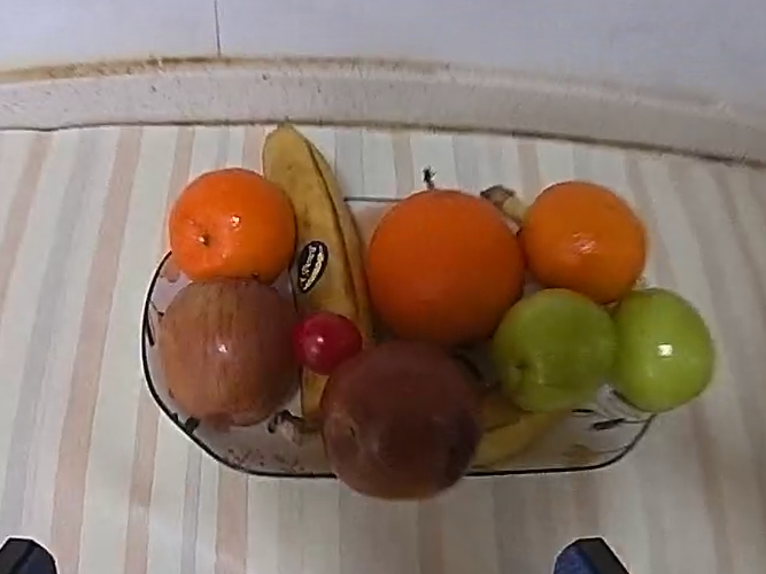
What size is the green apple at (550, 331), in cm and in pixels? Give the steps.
Real span: about 5.4 cm
Edges: (539, 290), (572, 407)
Span in the image = sqrt((572 - 539)^2 + (407 - 290)^2) = 122 px
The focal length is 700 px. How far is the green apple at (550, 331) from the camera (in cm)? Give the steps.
Distance from the camera = focal length * real span / span in the image = 700 * 5.4 / 122 = 31.0 cm
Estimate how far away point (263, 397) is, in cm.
31.1
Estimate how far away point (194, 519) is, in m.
0.334
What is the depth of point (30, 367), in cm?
36.8
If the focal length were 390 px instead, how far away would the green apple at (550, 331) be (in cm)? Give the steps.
Distance from the camera = focal length * real span / span in the image = 390 * 5.4 / 122 = 17.3 cm
